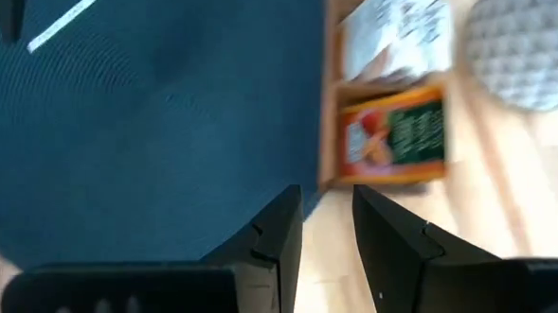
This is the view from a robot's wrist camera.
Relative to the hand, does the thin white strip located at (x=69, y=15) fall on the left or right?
left
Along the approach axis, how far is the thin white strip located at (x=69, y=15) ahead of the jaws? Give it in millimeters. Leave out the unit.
237
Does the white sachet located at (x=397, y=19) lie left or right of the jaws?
right
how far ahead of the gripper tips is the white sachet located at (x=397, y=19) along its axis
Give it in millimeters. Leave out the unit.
147
